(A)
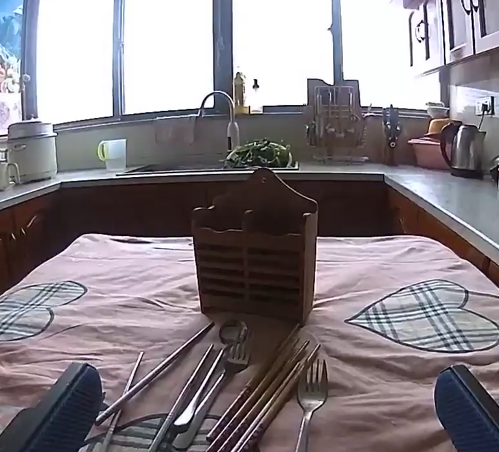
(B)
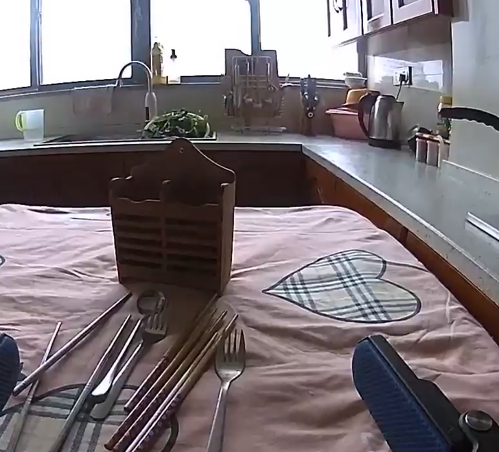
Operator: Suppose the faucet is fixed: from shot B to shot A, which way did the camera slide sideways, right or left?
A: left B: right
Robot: A
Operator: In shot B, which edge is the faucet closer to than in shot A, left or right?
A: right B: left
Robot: B
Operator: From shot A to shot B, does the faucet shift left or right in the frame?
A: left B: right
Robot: A
